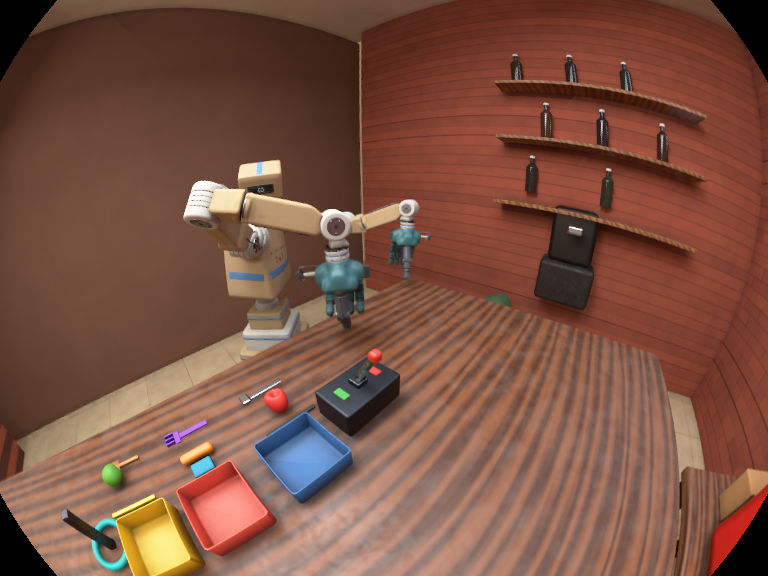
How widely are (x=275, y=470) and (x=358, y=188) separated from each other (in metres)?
2.854

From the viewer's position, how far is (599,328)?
1491mm

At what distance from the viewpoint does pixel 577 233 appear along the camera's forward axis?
1223mm

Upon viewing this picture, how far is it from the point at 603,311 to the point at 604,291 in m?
0.155

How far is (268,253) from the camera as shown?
0.997 meters

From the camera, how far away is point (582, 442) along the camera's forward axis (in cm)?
37.5

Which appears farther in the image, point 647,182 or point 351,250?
point 351,250

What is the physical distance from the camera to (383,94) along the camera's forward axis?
2010mm

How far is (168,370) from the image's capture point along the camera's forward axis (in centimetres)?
156.1

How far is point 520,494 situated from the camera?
31.2 centimetres

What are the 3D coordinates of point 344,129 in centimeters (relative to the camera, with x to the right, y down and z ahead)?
(-41.8, -167.8, 241.2)

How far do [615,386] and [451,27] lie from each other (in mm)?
2566

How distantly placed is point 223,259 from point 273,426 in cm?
184.9

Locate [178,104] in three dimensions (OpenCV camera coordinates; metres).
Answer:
(-1.499, -1.338, 1.154)

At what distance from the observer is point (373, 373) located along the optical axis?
1.748ft

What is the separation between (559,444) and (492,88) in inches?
83.49

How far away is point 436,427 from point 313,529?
12.22 inches

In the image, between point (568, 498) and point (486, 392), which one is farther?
point (486, 392)

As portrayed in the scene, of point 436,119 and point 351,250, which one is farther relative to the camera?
point 351,250

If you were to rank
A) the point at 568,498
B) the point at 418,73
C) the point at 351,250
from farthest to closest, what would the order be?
the point at 351,250 > the point at 418,73 > the point at 568,498

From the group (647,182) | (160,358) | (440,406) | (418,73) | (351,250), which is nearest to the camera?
(440,406)

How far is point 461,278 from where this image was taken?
219.2 centimetres

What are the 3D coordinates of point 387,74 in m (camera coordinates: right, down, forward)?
(0.033, -2.002, 1.894)
